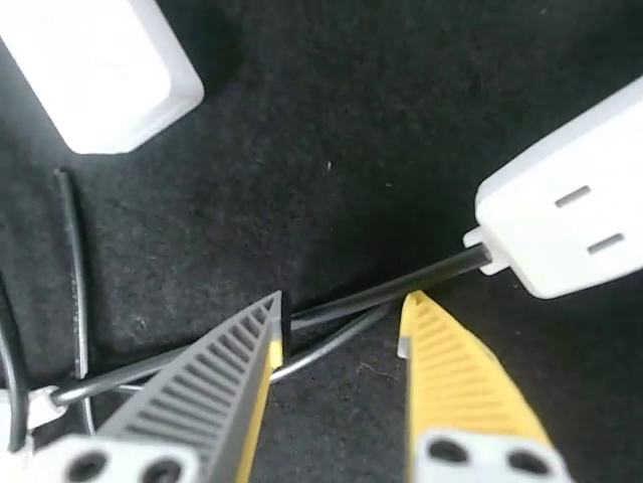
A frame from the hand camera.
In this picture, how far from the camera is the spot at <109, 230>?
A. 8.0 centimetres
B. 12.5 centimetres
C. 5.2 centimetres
B.
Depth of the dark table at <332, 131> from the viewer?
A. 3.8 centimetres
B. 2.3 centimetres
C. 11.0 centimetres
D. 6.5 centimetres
C.
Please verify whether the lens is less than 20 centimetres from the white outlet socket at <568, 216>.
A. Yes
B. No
A.
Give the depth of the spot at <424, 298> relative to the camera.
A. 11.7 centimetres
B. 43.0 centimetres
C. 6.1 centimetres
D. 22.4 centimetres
A.
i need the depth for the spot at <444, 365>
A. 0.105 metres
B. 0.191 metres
A.
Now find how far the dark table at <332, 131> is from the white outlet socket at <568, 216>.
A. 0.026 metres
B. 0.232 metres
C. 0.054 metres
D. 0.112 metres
C.
